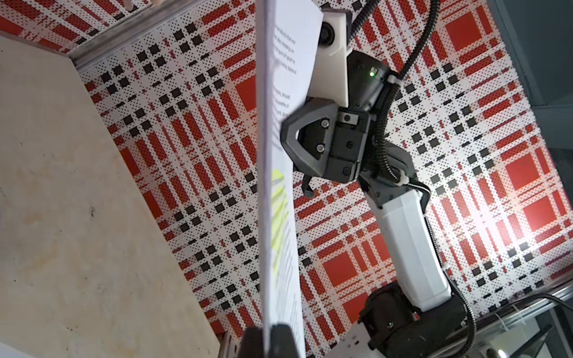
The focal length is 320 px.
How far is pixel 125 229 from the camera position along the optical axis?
603 millimetres

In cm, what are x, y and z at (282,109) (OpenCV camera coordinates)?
(-0.3, -4.8, 23.5)

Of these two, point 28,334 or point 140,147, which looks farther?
point 140,147

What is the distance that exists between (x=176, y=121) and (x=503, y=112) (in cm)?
81.1

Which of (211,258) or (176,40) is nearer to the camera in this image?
(176,40)

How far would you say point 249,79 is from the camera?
785mm

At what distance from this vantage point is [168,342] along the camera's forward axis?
0.59 metres

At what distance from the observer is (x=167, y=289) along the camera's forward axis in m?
0.66

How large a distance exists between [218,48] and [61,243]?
1.739 feet

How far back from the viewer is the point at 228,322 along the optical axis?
34.28 inches

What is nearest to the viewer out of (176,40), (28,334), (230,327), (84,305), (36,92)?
(28,334)

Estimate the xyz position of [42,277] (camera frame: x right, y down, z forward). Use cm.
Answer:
(-29.8, 11.1, 38.2)

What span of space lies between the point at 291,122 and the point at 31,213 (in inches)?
14.92

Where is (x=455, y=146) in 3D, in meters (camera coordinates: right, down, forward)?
(0.419, -0.079, 0.844)

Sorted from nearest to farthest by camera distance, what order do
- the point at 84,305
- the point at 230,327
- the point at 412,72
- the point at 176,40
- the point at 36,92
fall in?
the point at 84,305, the point at 36,92, the point at 176,40, the point at 412,72, the point at 230,327

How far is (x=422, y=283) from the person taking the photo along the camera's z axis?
18.42 inches

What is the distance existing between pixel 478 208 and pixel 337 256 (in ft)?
1.23

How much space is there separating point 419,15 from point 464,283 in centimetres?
64.9

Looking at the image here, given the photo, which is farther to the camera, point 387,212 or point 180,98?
point 180,98

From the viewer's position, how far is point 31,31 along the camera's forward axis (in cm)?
57.7

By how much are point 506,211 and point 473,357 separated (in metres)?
0.36

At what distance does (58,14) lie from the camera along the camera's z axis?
0.59 meters

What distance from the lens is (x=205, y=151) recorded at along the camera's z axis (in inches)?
31.61
